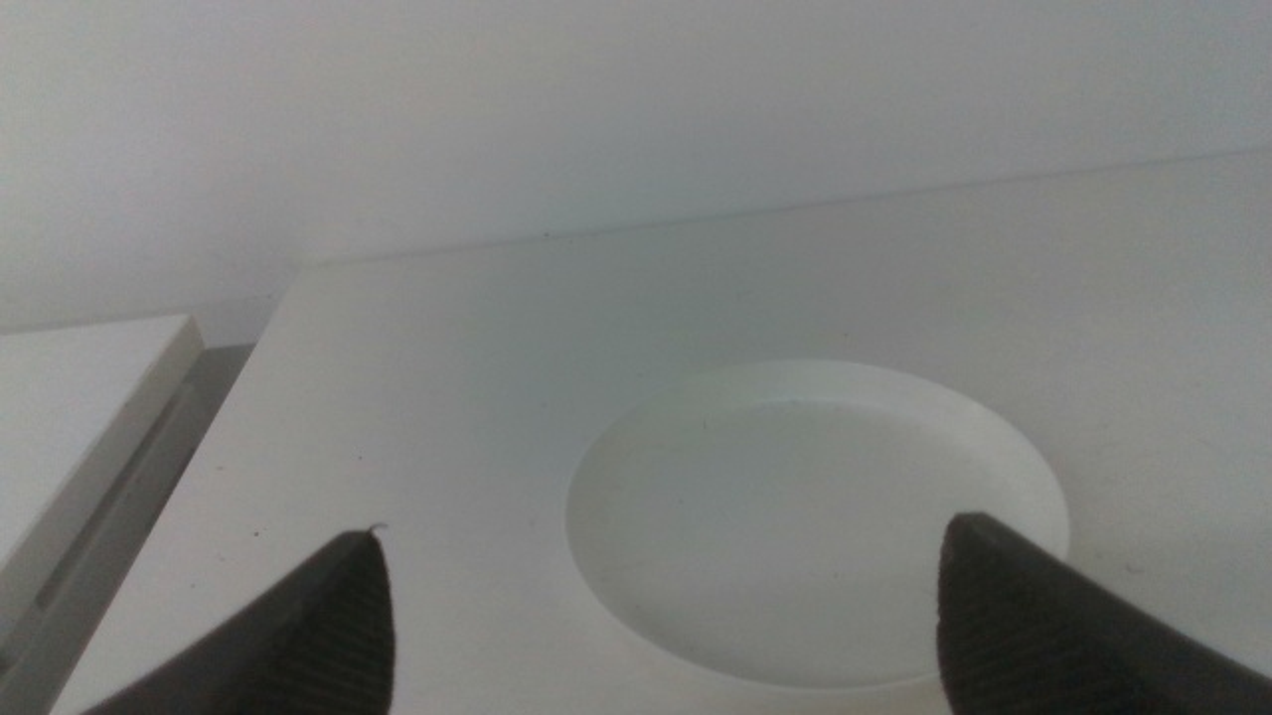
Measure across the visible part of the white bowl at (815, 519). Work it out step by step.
Real size ≈ 17.8 cm
Edges: (565, 525), (1068, 525)
Size in the image = 1068 - 565 = 503 px
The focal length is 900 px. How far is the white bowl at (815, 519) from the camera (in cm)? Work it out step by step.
Distance from the camera = focal length × real size / size in the image = 900 × 17.8 / 503 = 31.8 cm
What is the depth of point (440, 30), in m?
0.544
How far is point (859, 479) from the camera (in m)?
0.364
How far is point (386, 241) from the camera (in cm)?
61.1
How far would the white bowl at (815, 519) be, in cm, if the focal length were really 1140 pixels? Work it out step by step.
Distance from the camera = focal length × real size / size in the image = 1140 × 17.8 / 503 = 40.3 cm
